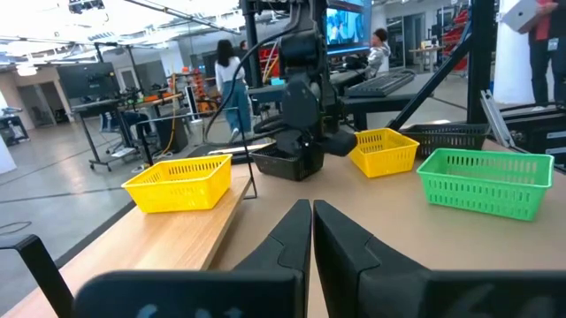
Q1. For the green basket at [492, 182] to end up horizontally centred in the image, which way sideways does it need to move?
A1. left

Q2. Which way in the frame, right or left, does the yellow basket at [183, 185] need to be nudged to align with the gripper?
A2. right

